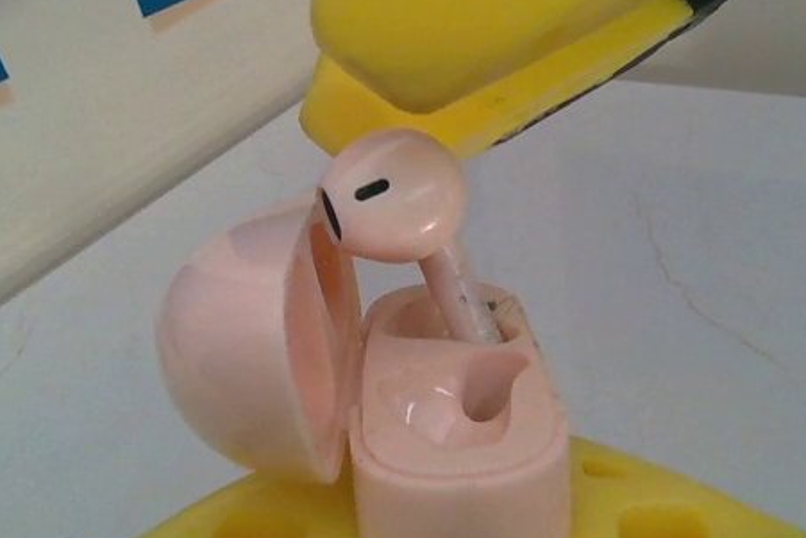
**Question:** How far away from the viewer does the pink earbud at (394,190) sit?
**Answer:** 7.0 cm

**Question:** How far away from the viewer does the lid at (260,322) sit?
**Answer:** 6.3 cm

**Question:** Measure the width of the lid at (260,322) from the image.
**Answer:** 2.0 cm

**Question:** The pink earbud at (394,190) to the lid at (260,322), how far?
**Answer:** 1.8 cm

